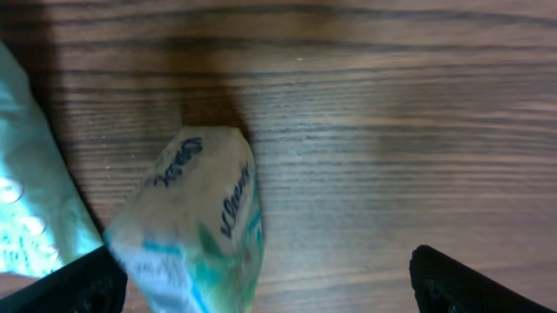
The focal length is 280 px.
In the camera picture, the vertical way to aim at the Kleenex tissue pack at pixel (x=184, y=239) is up.
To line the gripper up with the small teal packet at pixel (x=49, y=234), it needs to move 8.4 centimeters to the left.
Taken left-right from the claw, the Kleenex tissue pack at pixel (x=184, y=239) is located 2.0 centimeters to the left.
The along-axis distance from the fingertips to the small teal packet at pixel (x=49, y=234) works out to 0.9 centimeters.
